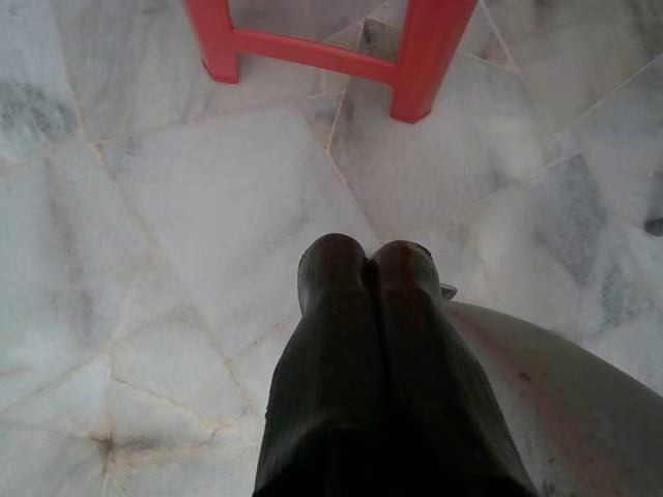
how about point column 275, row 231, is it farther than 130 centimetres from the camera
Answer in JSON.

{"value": false}

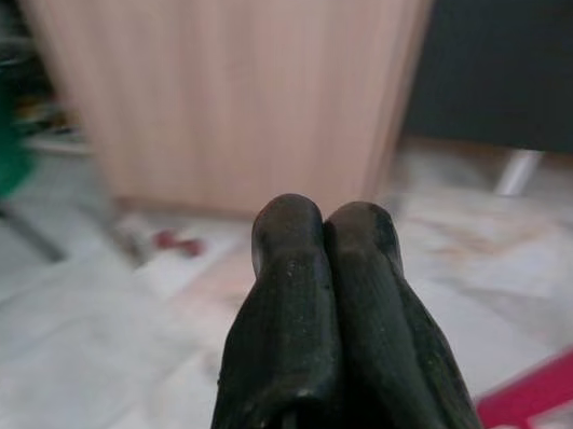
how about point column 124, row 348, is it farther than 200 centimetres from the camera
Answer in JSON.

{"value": false}

